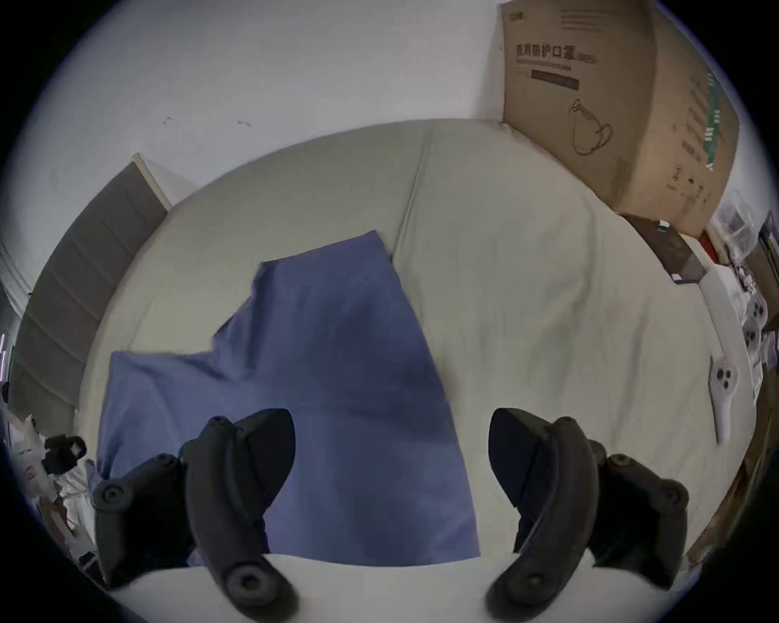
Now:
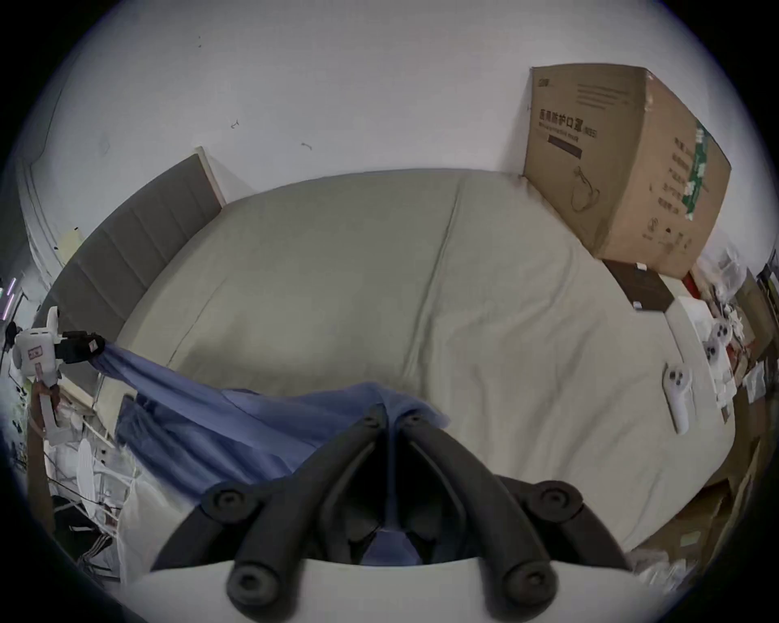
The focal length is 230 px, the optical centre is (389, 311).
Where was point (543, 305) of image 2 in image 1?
[576, 291]
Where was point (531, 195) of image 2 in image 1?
[520, 140]
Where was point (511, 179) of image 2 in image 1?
[490, 125]
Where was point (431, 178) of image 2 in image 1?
[391, 132]
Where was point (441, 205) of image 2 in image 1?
[403, 157]
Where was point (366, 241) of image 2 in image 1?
[297, 219]
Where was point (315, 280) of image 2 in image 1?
[228, 291]
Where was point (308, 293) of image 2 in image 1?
[218, 314]
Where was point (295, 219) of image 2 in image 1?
[225, 209]
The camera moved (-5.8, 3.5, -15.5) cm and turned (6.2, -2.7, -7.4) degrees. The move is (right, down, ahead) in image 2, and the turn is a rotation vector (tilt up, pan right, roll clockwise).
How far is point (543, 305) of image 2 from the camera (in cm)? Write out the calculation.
In image 1: (576, 291)
Lens distortion: too large to triangulate
Estimated depth ≈ 33.3 cm
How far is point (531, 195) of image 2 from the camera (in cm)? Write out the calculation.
In image 1: (520, 140)
Lens distortion: too large to triangulate
Estimated depth ≈ 61.5 cm
